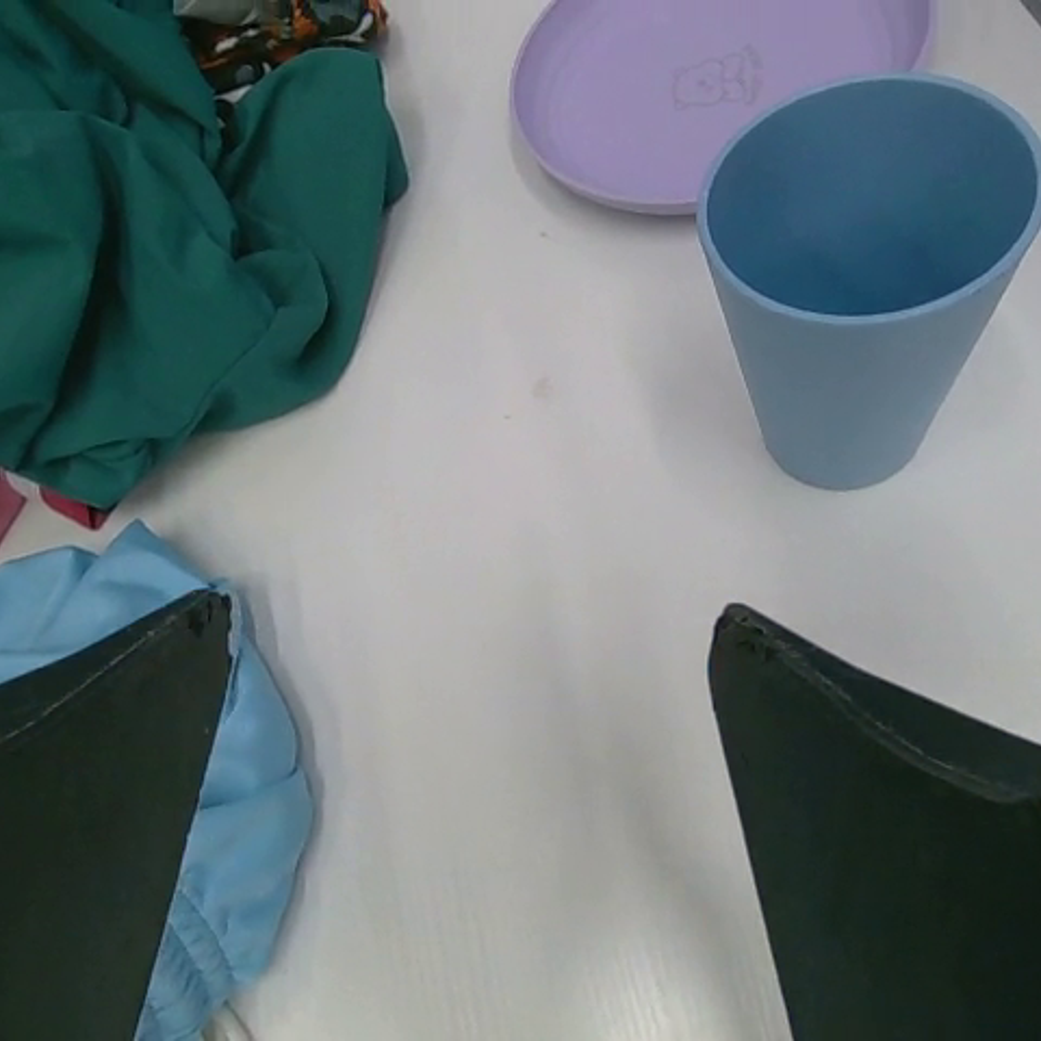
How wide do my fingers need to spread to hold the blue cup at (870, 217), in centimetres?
The estimated width of the blue cup at (870, 217) is 8.6 centimetres.
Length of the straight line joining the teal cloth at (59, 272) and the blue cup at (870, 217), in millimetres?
As the crow flies, the teal cloth at (59, 272) to the blue cup at (870, 217) is 311 millimetres.
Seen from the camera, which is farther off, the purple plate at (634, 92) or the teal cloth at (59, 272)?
Between the purple plate at (634, 92) and the teal cloth at (59, 272), the object deeper in the scene is the purple plate.
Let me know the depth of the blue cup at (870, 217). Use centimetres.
The camera sees the blue cup at (870, 217) at a depth of 28.3 centimetres.
